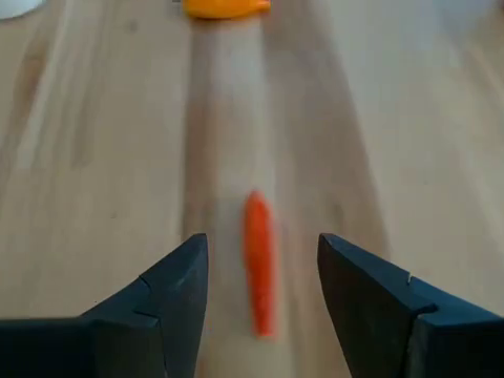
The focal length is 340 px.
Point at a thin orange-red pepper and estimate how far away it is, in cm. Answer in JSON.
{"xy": [257, 264], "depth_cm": 13.3}
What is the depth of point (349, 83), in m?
0.181
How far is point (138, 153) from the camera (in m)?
0.170
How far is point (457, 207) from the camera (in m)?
0.145
